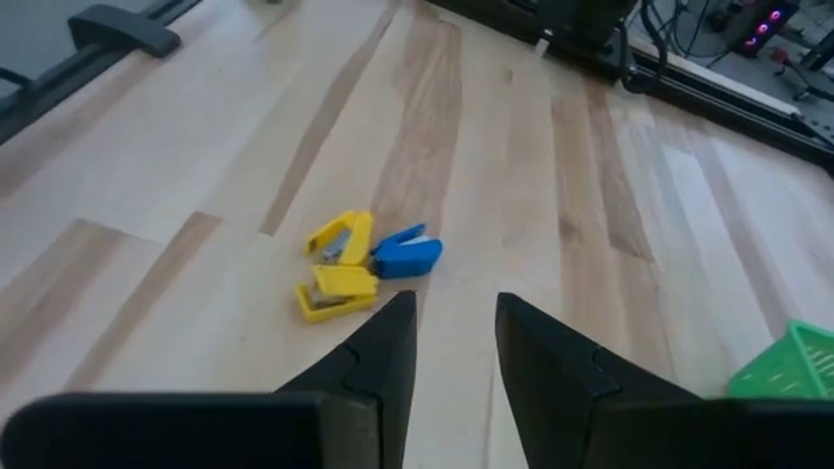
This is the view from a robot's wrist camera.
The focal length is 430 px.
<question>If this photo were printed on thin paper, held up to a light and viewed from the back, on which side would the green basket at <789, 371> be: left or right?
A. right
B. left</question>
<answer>B</answer>
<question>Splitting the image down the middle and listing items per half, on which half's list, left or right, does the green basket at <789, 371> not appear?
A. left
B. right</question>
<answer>A</answer>
